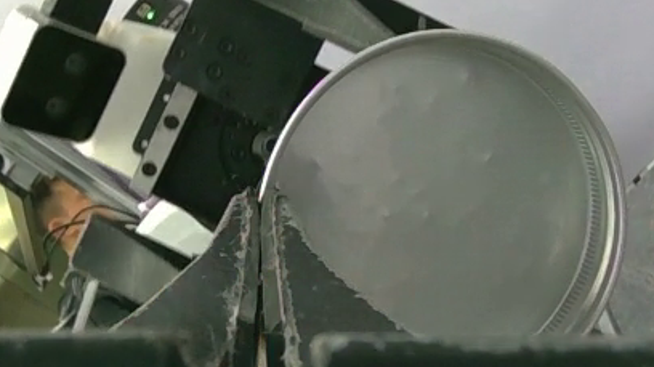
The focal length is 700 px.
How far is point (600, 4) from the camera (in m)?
0.678
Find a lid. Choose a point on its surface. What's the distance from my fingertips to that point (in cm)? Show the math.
Where the fingertips would meet: pixel (263, 208), depth ≈ 15.0 cm
Lid: pixel (441, 169), depth ≈ 15.9 cm
Ahead = object depth - fingertip depth = 15.9 - 15.0 = 0.9 cm
Right of the fingertips ≈ 4.1 cm
Down from the fingertips ≈ -0.8 cm
Total distance = √(ahead² + right² + down²) = √(0.9² + 4.1² + (-0.8)²) = 4.3 cm
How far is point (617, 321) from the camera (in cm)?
54.2
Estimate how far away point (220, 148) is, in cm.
27.4
